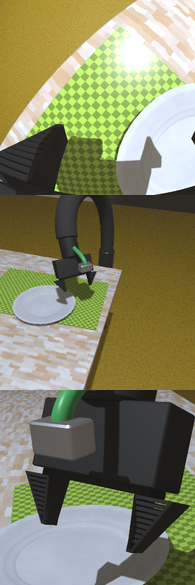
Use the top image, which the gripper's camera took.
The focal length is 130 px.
(1) In the wrist camera's image, what's the vertical gap between the plate and the gripper's pointing direction?
A: up 0.080 metres
B: down 0.080 metres
Solution: B
(2) How far ahead of the fingertips, along the approach axis, is the plate?
A: 0.108 metres
B: 0.033 metres
C: 0.060 metres
D: 0.195 metres
Solution: C
(3) what's the side-to-side gap from the fingers to the plate
A: right 0.065 metres
B: left 0.065 metres
Solution: A
